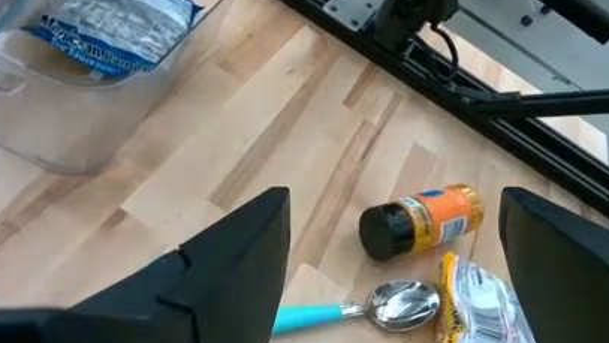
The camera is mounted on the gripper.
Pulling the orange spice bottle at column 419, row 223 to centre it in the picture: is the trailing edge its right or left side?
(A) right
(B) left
A
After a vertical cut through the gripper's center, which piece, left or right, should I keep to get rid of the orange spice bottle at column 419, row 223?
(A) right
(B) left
B
